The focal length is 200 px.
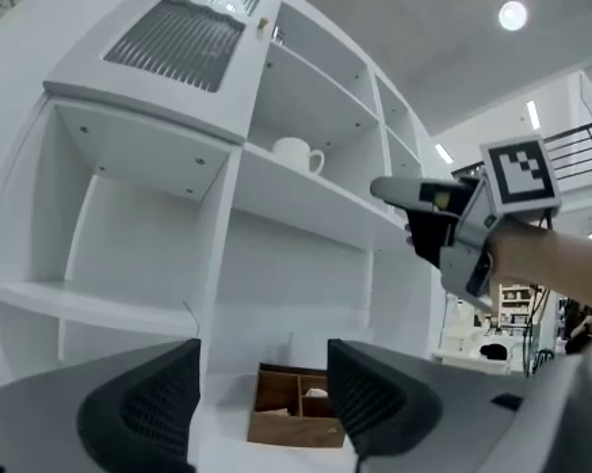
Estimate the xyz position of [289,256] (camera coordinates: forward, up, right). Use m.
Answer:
(0.624, -0.062, -0.020)

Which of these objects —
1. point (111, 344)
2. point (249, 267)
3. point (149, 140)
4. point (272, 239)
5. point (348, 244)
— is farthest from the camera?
point (348, 244)

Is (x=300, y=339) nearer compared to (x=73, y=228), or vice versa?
(x=73, y=228)

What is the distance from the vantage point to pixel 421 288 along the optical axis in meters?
0.665

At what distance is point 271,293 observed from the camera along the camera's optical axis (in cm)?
57.0

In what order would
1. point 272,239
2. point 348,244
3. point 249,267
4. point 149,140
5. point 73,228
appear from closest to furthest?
point 149,140
point 73,228
point 249,267
point 272,239
point 348,244

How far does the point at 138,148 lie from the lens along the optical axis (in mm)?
243

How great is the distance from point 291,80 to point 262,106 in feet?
0.415

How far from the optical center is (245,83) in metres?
0.283

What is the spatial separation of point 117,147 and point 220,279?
0.373 m

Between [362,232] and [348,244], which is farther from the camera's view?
[348,244]

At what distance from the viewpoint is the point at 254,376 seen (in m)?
0.460

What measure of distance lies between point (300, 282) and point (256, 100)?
1.850 ft

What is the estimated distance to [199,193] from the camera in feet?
1.309

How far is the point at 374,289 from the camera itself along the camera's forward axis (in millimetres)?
815

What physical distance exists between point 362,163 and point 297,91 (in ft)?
0.919

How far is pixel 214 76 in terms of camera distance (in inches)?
10.02

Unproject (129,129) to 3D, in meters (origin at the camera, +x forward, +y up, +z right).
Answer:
(0.203, 0.150, -0.218)

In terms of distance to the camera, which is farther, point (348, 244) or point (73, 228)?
point (348, 244)

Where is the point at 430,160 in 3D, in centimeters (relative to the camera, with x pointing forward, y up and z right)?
(149.9, 60.4, 108.7)

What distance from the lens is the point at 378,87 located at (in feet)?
2.427

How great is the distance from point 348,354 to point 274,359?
0.563m

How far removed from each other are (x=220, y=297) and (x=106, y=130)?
0.429 metres
